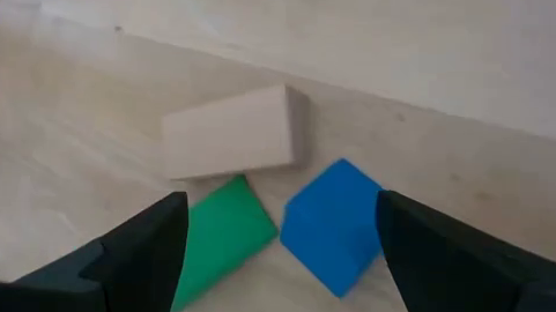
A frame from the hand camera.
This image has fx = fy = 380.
Q1. If rows were numbered upward starting from the bottom edge, which of the blue block at [333, 224] or the tan block at [231, 131] would be in a higher-numbered row?
A1. The tan block

Q2. After the wrist spins the camera half a turn around its viewing axis, where would the blue block at [333, 224] be relative to the tan block at [231, 131]: left or right?
A2. Left

Q3. Suppose a robot labels objects in order along a horizontal pass, and the green block at [220, 235] gets an earlier label than the blue block at [333, 224]. Did it start at the right or left?
A3. Left

